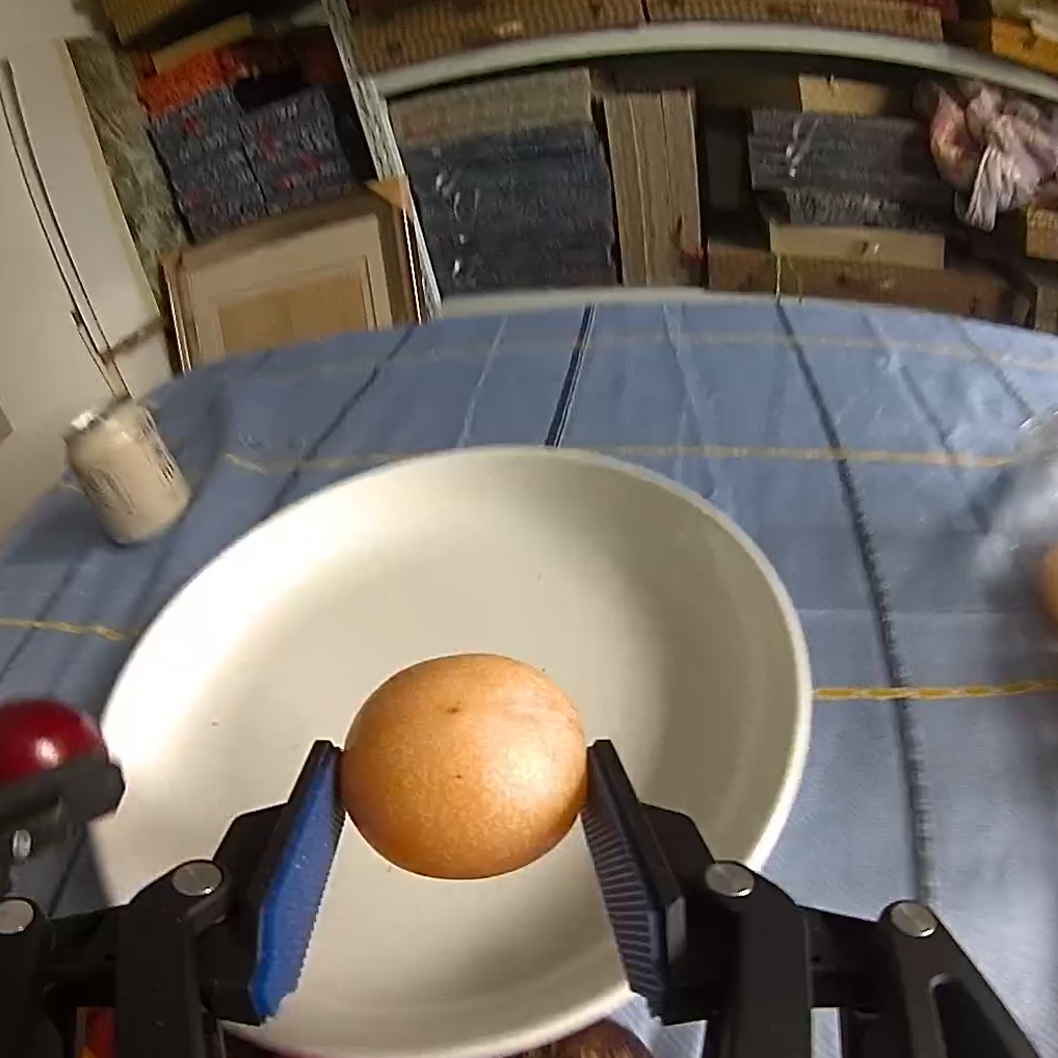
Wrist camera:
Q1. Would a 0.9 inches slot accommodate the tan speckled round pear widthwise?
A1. no

